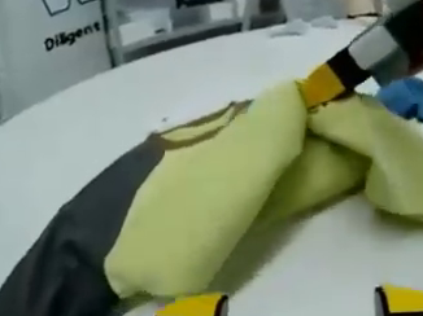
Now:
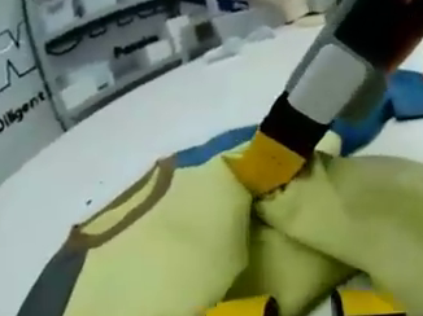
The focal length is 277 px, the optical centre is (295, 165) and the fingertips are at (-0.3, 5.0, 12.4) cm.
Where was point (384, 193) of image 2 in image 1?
[397, 132]
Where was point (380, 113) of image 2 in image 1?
[407, 110]
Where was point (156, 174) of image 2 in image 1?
[231, 110]
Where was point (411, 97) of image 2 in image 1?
out of view
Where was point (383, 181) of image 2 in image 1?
[397, 125]
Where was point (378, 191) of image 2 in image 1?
[393, 128]
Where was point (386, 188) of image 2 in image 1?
[398, 129]
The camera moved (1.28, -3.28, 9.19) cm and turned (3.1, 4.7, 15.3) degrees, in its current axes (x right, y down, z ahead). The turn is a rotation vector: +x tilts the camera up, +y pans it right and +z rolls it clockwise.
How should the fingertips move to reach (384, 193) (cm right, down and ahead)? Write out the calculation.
In image 1: (397, 132)
Lens distortion: too large to triangulate
Estimated depth ≈ 12.9 cm
Right of the camera ≈ 4.3 cm
Down from the camera ≈ 1.4 cm
From the fingertips = (right, down, depth) − fingertips = (4.3, 1.4, 12.9) − (-0.3, 5.0, 12.4) = (4.6, -3.6, 0.5) cm
If I closed now, would that point be between the fingertips? no
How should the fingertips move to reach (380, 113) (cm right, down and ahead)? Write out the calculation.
In image 1: (407, 110)
Lens distortion: too large to triangulate
Estimated depth ≈ 25.9 cm
Right of the camera ≈ 8.4 cm
Down from the camera ≈ -5.1 cm
From the fingertips = (right, down, depth) − fingertips = (8.4, -5.1, 25.9) − (-0.3, 5.0, 12.4) = (8.7, -10.1, 13.5) cm
If I closed now, would that point be between the fingertips? no
